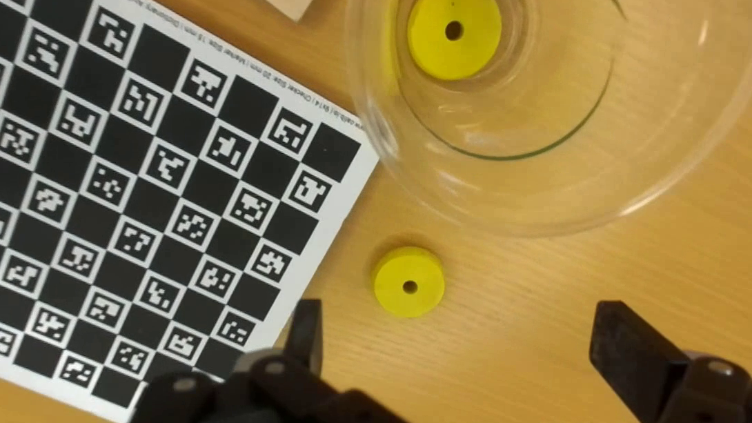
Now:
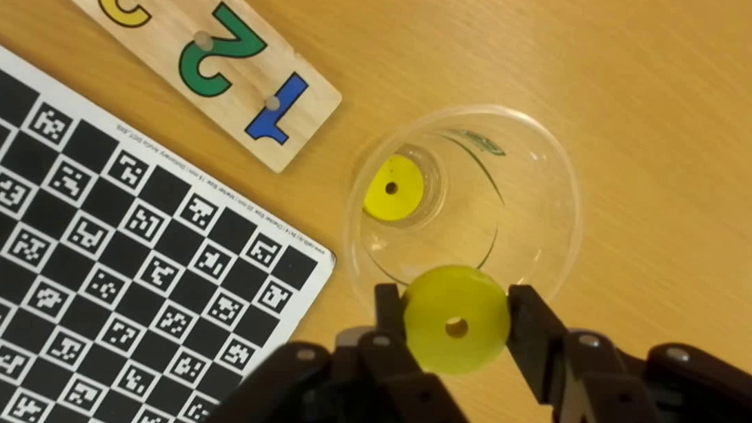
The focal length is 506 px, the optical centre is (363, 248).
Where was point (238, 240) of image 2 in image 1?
[256, 119]
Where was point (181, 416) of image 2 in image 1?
[214, 335]
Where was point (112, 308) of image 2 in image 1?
[120, 211]
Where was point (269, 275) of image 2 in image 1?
[300, 164]
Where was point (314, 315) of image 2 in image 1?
[362, 213]
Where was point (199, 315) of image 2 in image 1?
[220, 217]
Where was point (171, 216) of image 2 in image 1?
[171, 91]
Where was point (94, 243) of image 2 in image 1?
[87, 132]
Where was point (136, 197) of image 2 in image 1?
[126, 68]
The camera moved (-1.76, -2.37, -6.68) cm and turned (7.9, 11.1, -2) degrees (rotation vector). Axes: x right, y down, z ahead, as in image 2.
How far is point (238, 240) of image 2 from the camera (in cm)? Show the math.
In image 1: (256, 119)
Lens distortion: small
With the camera's turn undone = (256, 119) rotated by (-7.9, -11.1, 2) degrees = (156, 180)
Shift in x = 156 - 238 = -82 px
Pixels from centre = 156 - 363 = -207 px
Depth = (focal length × move right - pixels from centre × move ahead) / shift = (506 × (-1.76) - (-207) × (-6.68)) / (-82) = (-890.56 - 1382.76) / (-82) = -2273.32 / (-82) = 27.7 cm
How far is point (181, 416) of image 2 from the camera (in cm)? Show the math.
In image 1: (214, 335)
Lens distortion: small
With the camera's turn undone = (214, 335) rotated by (-7.9, -11.1, 2) degrees = (87, 412)
Shift in x = 87 - 181 = -94 px
Pixels from centre = 87 - 363 = -276 px
Depth = (focal length × move right - pixels from centre × move ahead) / shift = (506 × (-1.76) - (-276) × (-6.68)) / (-94) = (-890.56 - 1843.68) / (-94) = -2734.24 / (-94) = 29.1 cm
